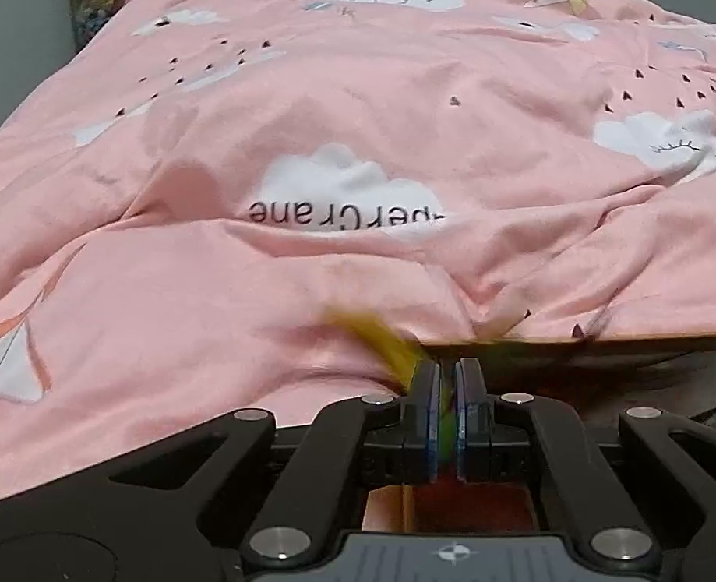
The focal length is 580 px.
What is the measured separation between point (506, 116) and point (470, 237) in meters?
0.141

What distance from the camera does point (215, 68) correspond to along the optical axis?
64.6 centimetres

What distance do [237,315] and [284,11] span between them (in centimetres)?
63.7

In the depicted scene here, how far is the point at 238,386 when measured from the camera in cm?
29.0

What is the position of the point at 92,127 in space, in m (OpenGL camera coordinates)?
(-0.280, 0.159, -0.540)

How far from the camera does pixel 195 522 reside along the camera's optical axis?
6.7 centimetres

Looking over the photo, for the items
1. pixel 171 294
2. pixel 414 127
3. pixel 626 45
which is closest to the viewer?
pixel 171 294

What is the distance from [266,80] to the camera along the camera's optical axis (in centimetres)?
45.3

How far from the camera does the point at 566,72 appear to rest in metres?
0.585

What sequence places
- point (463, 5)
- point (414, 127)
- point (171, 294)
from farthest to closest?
point (463, 5) → point (414, 127) → point (171, 294)

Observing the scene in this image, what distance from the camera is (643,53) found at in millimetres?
694

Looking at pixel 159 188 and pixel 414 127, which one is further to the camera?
pixel 414 127

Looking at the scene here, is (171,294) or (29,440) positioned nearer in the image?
(29,440)

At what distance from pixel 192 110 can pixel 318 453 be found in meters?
0.403

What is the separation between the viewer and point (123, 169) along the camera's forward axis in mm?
426

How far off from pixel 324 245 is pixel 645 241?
0.239 meters

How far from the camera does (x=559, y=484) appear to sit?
0.073 m

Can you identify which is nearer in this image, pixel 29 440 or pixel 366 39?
pixel 29 440

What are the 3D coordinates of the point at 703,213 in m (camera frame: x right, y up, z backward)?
(0.282, 0.060, -0.412)

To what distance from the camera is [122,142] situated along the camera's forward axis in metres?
0.439

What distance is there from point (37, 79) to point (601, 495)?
2036 millimetres

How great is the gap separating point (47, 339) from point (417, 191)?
0.955 ft

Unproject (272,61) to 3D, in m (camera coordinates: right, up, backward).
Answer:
(-0.079, 0.195, -0.474)
